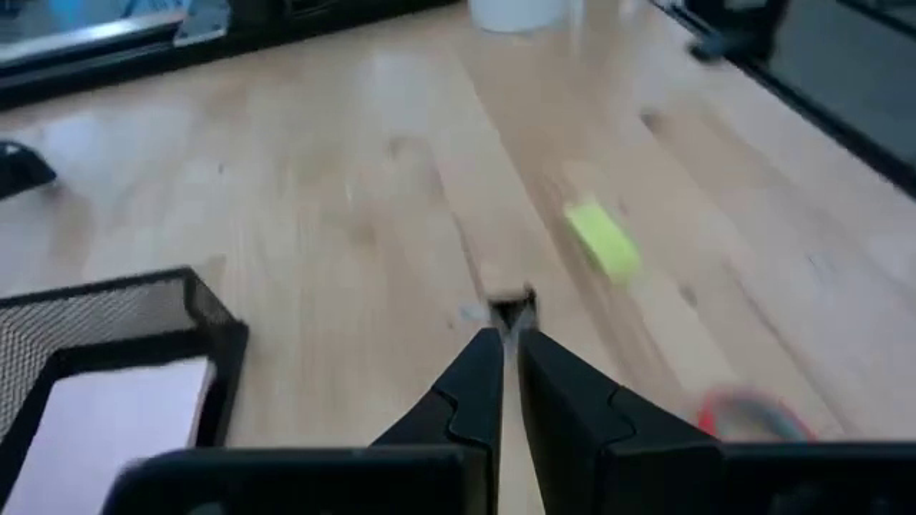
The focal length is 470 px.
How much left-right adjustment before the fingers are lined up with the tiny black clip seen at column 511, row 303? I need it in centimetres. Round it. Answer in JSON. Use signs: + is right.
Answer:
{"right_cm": 1}
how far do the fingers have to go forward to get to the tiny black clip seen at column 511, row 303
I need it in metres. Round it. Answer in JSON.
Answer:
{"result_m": 0.08}
